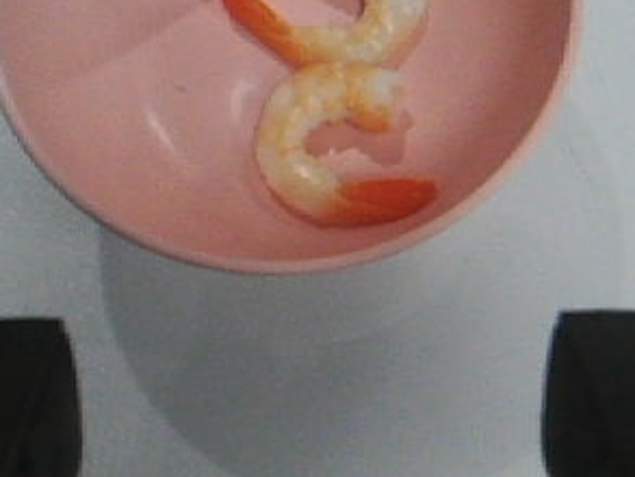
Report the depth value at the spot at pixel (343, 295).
280 mm

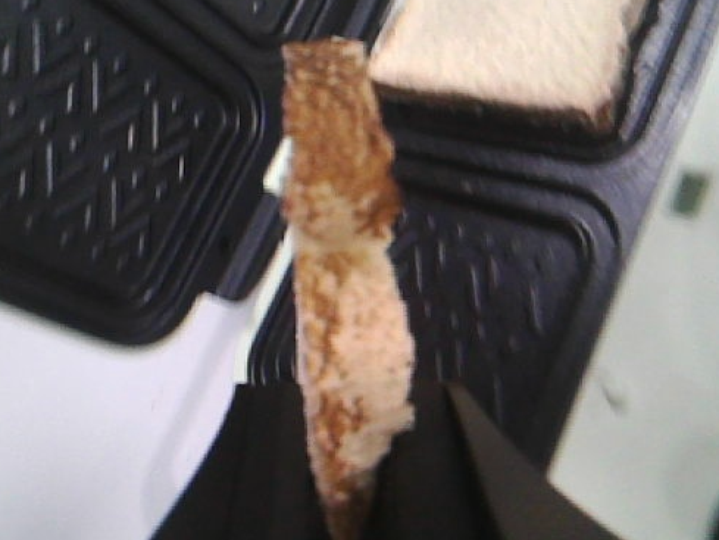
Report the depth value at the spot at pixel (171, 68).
295 mm

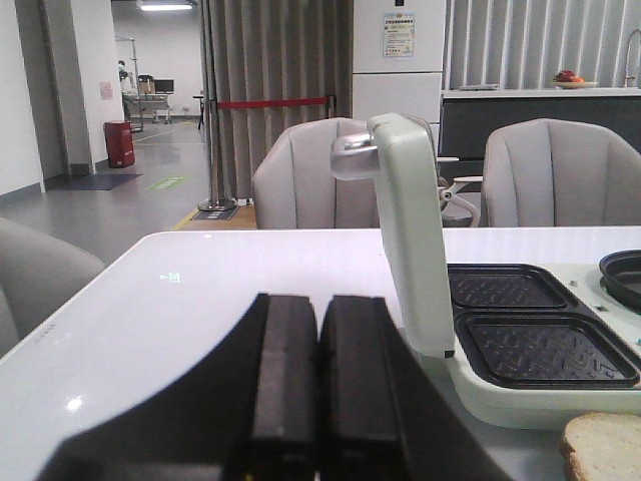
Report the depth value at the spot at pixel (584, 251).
802 mm

